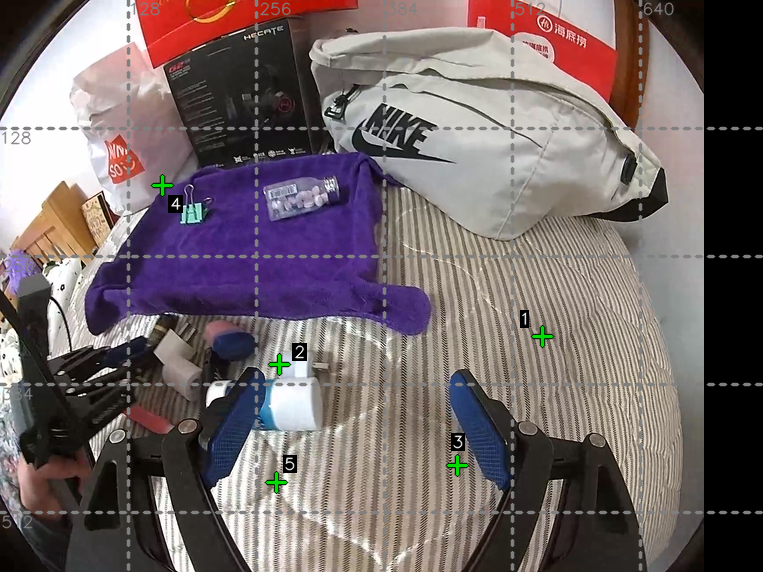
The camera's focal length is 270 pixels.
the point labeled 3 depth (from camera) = 147 millimetres
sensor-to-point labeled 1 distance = 191 millimetres
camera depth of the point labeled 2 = 197 millimetres
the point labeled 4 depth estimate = 348 millimetres
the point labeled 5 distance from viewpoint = 149 millimetres
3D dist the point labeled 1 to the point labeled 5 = 237 millimetres
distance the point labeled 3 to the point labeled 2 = 148 millimetres
